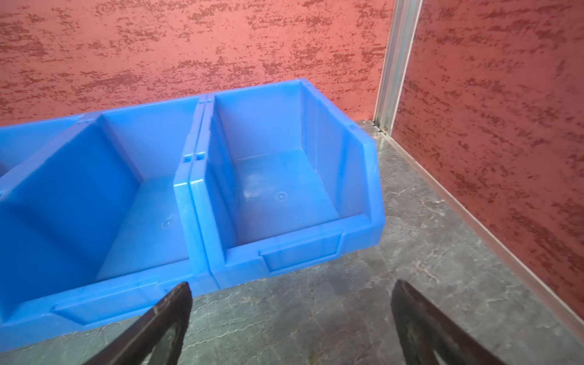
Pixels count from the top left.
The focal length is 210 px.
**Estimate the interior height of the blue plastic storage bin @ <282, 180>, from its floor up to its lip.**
110 mm.

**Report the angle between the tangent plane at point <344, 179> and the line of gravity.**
1°.

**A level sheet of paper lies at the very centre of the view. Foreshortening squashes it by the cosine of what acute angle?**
49°.

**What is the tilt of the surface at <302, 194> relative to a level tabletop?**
0°.

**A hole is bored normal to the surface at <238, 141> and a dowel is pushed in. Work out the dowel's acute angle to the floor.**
1°.

